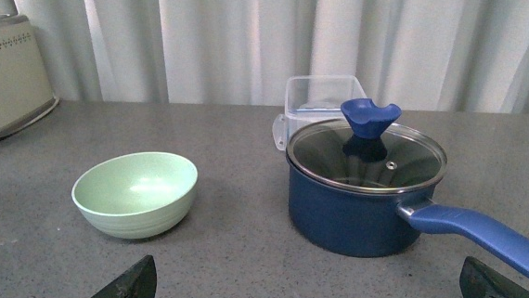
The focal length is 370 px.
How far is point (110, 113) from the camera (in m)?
0.731
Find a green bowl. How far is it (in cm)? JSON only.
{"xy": [134, 196], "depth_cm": 45.8}
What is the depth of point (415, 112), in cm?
73.4
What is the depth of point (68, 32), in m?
0.730
